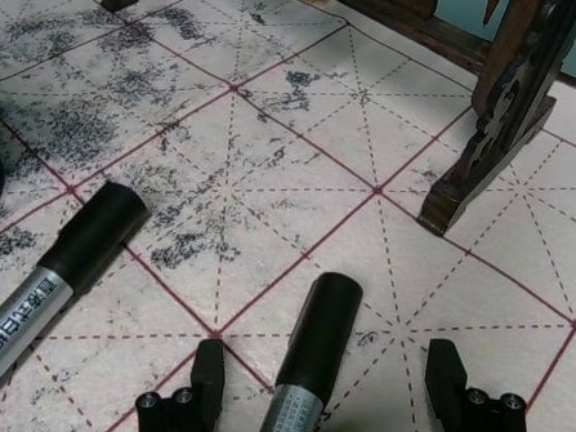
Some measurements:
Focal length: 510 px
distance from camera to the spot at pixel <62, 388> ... 18 cm
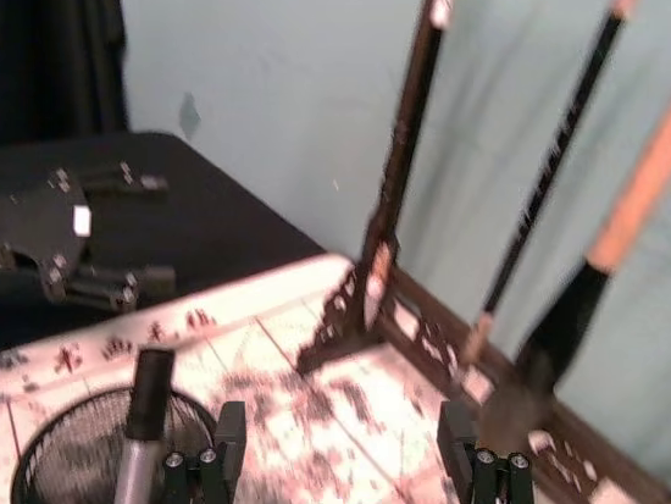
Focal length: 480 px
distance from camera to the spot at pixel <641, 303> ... 33 cm
